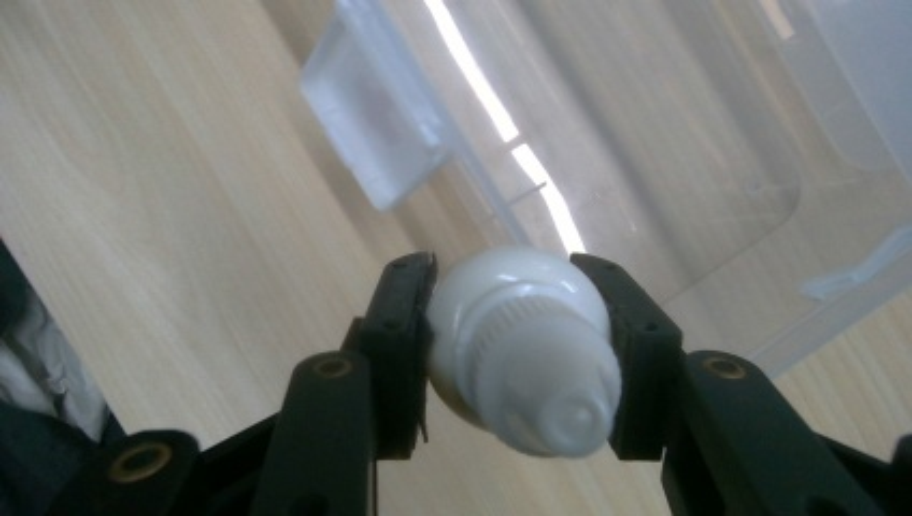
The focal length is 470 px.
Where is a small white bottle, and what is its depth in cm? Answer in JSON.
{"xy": [521, 351], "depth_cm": 6.7}
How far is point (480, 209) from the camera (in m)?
0.257
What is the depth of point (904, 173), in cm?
27.3
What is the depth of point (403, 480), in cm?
25.5
